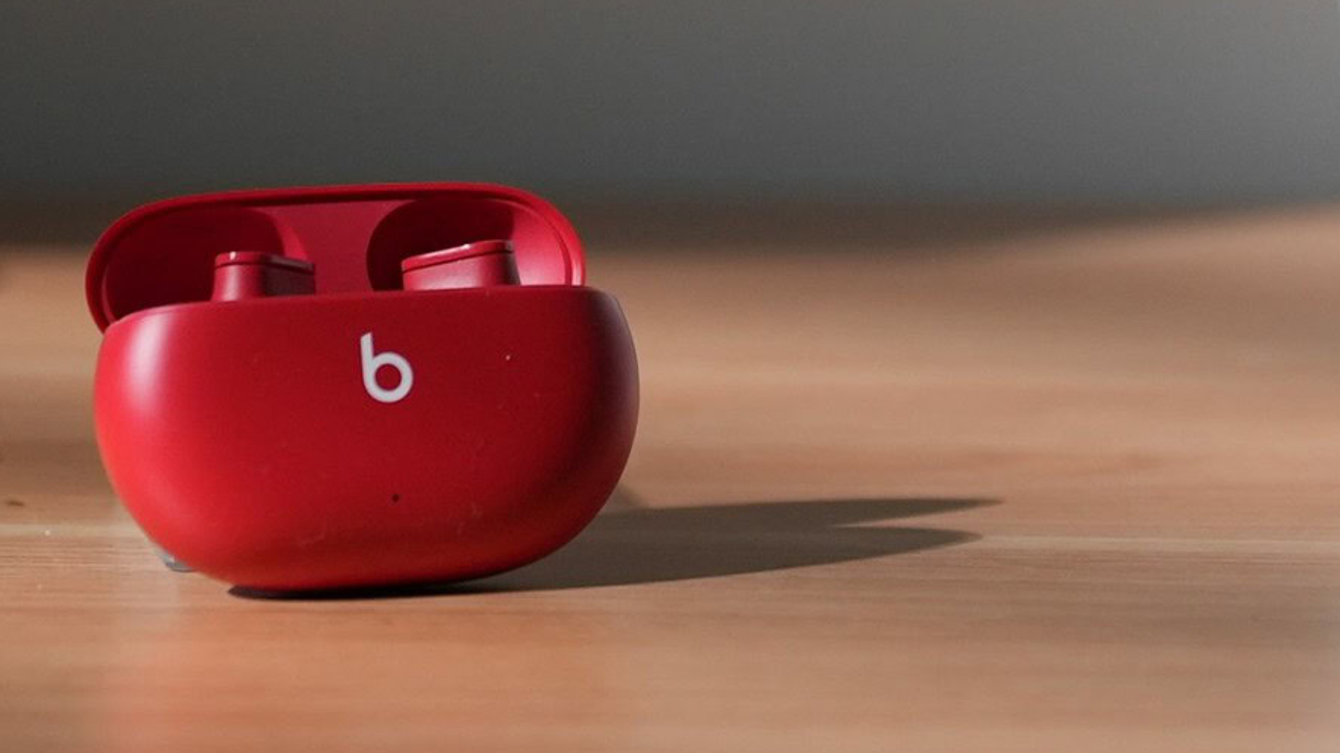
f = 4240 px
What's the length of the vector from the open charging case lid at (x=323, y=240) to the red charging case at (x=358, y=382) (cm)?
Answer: 4.7
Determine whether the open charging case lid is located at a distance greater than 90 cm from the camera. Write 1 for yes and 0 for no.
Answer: 0
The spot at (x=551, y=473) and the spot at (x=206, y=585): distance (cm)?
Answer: 5.3
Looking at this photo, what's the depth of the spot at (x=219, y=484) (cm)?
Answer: 55.6
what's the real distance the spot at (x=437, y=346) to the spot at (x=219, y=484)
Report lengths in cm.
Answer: 3.4
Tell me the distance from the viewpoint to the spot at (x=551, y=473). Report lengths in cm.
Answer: 56.6
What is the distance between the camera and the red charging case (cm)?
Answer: 55.6
